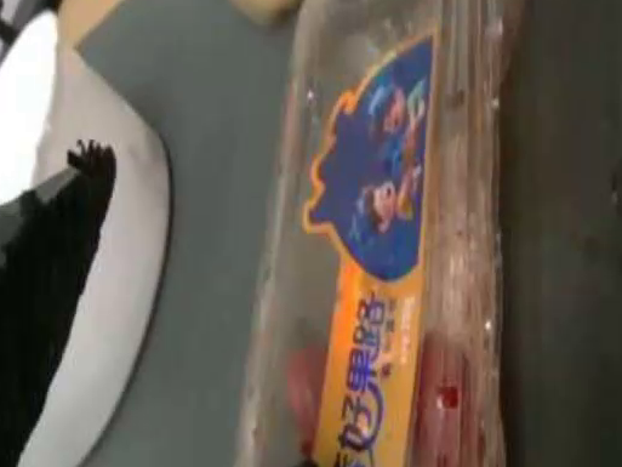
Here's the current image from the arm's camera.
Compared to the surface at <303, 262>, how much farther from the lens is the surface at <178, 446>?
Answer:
Roughly 59 mm.
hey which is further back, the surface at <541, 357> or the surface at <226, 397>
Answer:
The surface at <226, 397>, by depth.
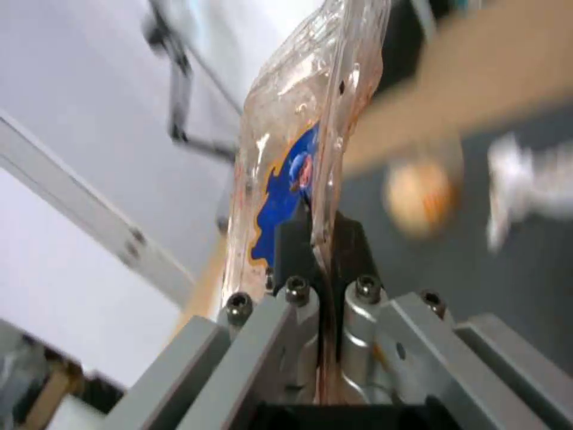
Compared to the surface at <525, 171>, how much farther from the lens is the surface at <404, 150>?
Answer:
Roughly 192 mm.
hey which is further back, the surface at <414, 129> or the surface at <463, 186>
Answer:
The surface at <414, 129>, by depth.
